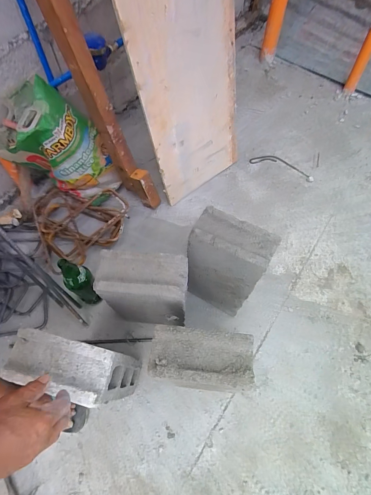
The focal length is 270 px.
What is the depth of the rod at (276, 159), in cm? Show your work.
Opposite edges: (248, 160), (311, 177)
Physical size ≈ 29.5 cm
Size in pixels = sqrt((311 - 248)^2 + (177 - 160)^2) = 65 px
Depth = focal length * physical size / size in pixels = 270 * 29.5 / 65 = 122.5 cm
